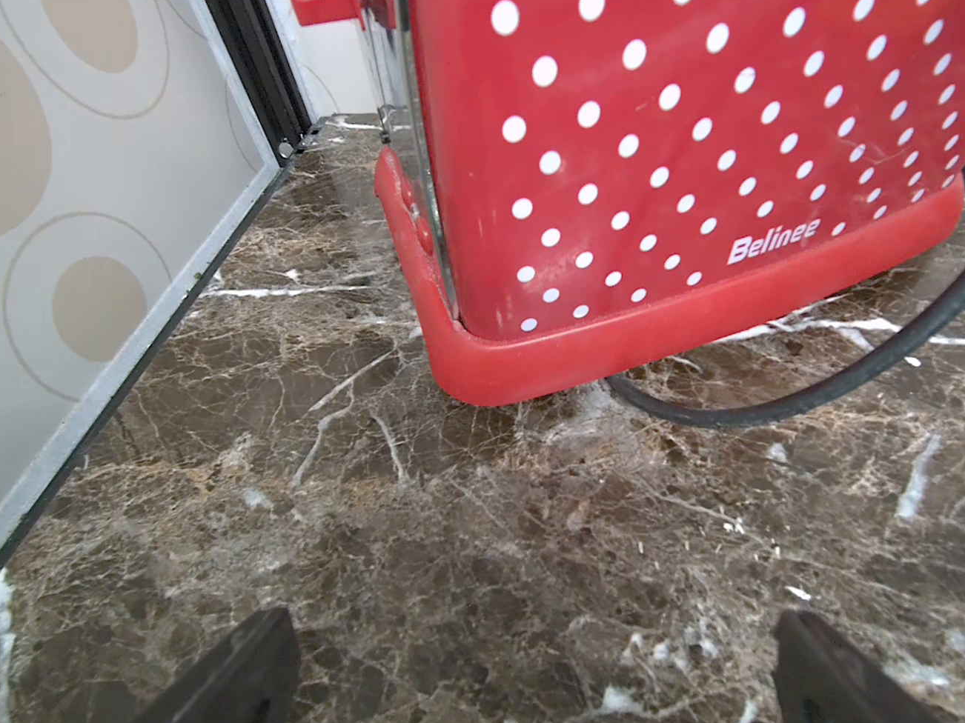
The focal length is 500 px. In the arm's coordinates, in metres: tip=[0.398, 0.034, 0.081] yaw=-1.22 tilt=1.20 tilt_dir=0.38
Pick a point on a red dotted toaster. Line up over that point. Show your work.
Red dotted toaster: pixel (689, 101)
Spot straight below the gripper: (547, 706)
Gap right in the image ≈ 0.047 m
Gap up in the image ≈ 0.117 m
Image right, in the arm's axes = (cos(yaw), sin(yaw)) = (cos(-1.22), sin(-1.22)) = (0.344, -0.939)
Image up, in the arm's axes = (-sin(yaw), cos(yaw)) = (0.939, 0.344)
Move = gap right * image right + gap up * image up = 0.047 * (0.344, -0.939) + 0.117 * (0.939, 0.344) = (0.126, -0.004) m
Goal = tip + move = (0.398, 0.034) + (0.126, -0.004) = (0.524, 0.030) m
Distance to move = sqrt(0.126^2 + (-0.004)^2) = 0.126 m
Lined up before moving (within 0.02 m)? 0.126 >= 0.02, so no
